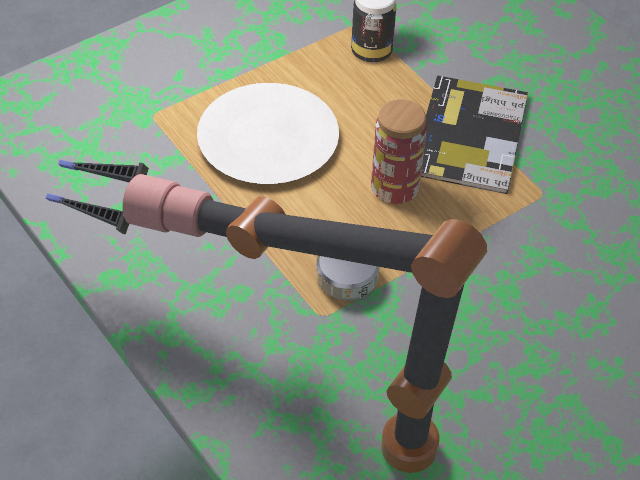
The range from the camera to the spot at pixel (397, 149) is 1.6 meters.
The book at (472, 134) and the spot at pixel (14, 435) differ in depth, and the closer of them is the book at (472, 134).
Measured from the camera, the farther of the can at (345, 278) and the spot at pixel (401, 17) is the spot at pixel (401, 17).
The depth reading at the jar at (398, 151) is 1.6 meters.
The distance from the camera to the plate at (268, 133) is 1.7 meters.
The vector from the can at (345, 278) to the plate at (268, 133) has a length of 0.3 meters.
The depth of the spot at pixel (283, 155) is 1.7 meters.
